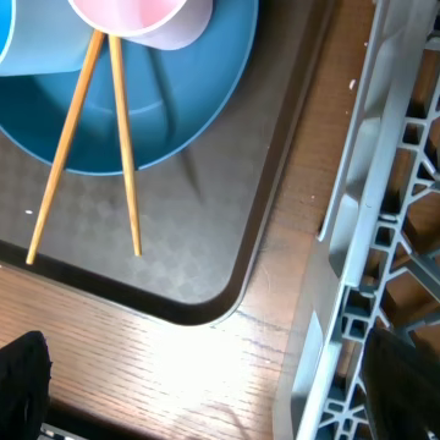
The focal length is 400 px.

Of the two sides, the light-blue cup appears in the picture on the left.
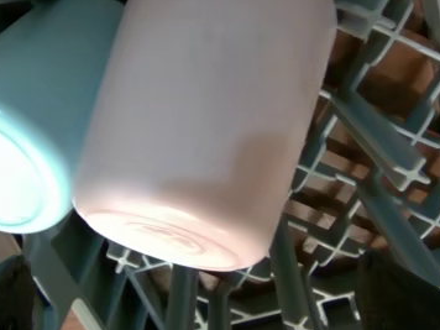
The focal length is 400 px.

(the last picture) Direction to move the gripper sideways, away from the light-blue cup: right.
